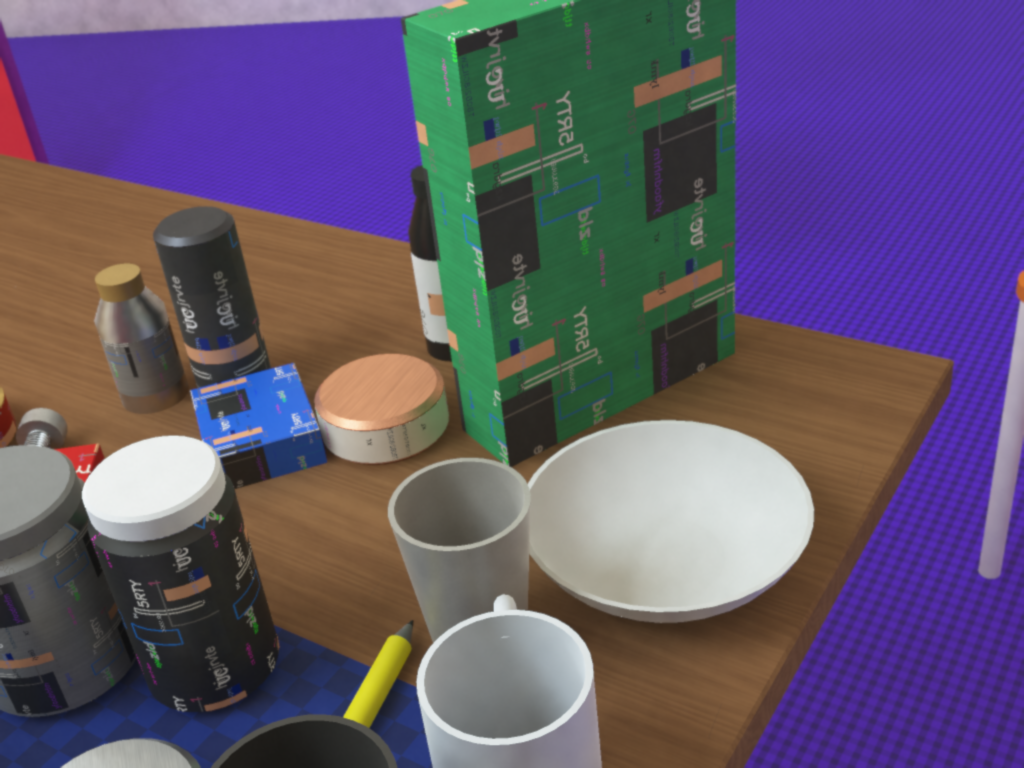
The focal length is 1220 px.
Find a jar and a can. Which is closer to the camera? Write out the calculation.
Jar: pixel (182, 572), depth ≈ 57.0 cm
Can: pixel (211, 294), depth ≈ 80.3 cm
Depths: 57.0 < 80.3
Closer: jar
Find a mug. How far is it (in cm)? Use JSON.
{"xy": [509, 694], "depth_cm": 56.7}
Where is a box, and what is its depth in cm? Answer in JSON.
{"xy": [260, 425], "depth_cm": 78.6}
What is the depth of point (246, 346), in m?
0.835
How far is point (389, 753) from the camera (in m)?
0.464
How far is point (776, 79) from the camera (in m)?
3.240
